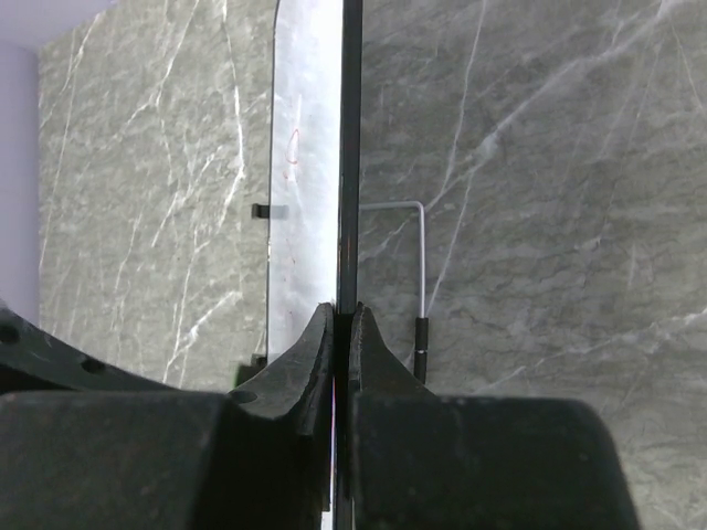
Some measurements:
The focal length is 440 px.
> How far does the camera sit from the spot at (22, 156) (cm)?
70.9 cm
> Relative to the camera, is the spot at (28, 177) nearer than the spot at (114, 358)? (yes/no)
No
> How far away does the spot at (30, 228) sit from the point where this was shot (cm)?
71.4 cm
> What's the distance to the spot at (557, 32) from the camera position (cm)?
30.4 cm
